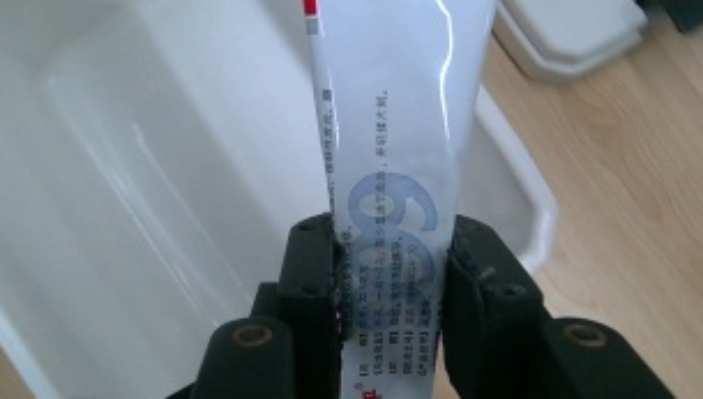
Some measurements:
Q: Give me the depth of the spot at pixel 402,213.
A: 86 millimeters
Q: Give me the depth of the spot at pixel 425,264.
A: 90 millimeters
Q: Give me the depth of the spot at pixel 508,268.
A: 83 millimeters
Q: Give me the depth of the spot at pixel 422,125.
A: 81 millimeters
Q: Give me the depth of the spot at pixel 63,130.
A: 287 millimeters
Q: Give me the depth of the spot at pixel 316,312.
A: 75 millimeters
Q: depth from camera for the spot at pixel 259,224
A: 288 millimeters
